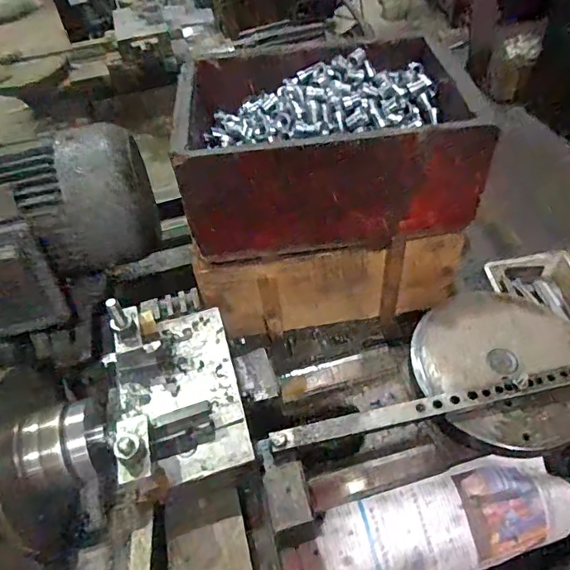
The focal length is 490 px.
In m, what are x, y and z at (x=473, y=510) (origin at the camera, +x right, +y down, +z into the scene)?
(0.203, 0.243, 0.532)

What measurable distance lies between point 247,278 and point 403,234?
8.15 inches

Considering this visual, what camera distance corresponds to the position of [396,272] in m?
0.67

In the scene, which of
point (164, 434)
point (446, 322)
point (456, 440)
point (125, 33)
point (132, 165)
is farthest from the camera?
point (125, 33)

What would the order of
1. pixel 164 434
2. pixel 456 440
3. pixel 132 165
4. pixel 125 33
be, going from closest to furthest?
1. pixel 164 434
2. pixel 456 440
3. pixel 132 165
4. pixel 125 33

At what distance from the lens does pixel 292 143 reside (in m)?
0.51

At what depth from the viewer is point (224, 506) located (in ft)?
1.45

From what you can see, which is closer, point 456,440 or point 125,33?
point 456,440

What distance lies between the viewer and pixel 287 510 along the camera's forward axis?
44.4cm

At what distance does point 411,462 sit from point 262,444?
148mm

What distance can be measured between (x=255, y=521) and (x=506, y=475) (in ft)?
0.95

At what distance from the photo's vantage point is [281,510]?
1.456ft

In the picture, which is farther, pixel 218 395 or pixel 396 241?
pixel 396 241

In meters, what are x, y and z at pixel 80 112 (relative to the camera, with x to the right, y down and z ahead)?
(-0.493, -0.417, 1.193)

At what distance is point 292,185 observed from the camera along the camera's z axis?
550 mm

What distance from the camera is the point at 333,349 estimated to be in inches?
28.71

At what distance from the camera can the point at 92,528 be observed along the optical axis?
0.47m

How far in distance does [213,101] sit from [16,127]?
2.653 feet

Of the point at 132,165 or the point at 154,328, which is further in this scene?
the point at 132,165

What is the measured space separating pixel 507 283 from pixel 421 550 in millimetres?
413

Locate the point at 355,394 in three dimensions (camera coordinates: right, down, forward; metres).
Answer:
(0.080, 0.124, 0.559)

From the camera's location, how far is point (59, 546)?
1.471ft

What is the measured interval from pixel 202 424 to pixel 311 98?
41.0 centimetres
